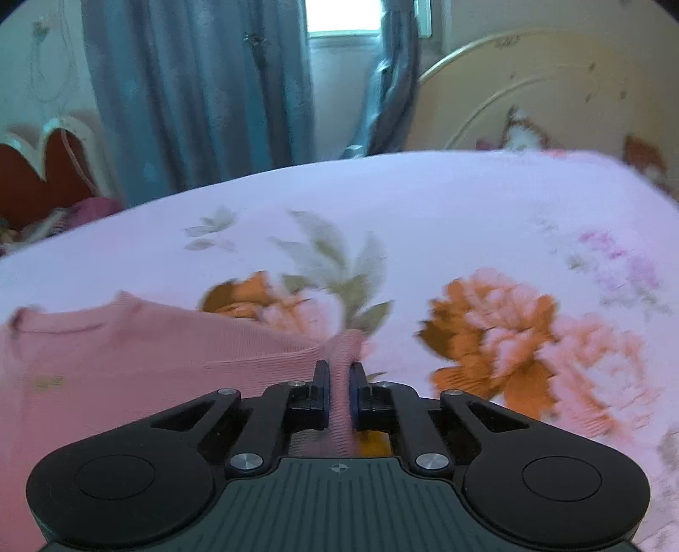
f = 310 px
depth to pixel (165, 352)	17.6 centimeters.
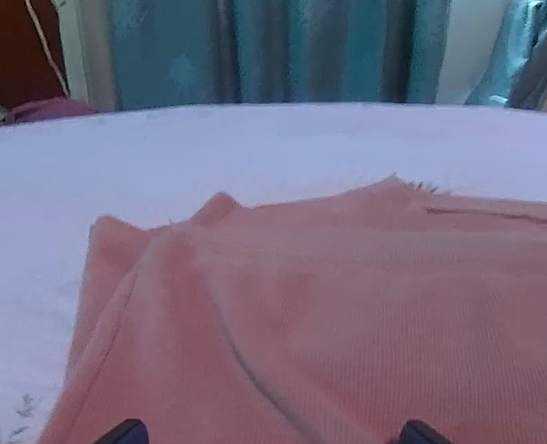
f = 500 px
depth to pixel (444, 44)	115.1 centimeters.
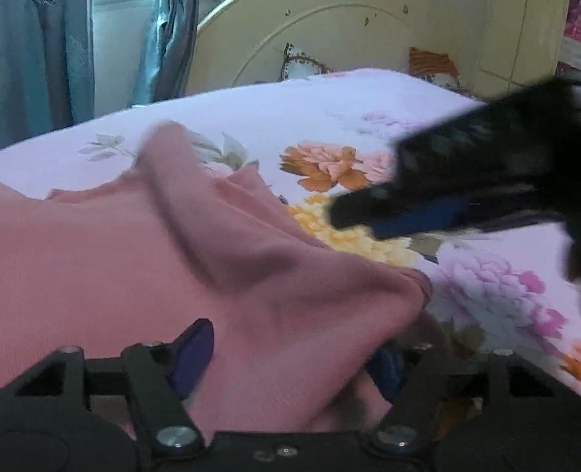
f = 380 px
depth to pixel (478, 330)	21.5 centimeters.
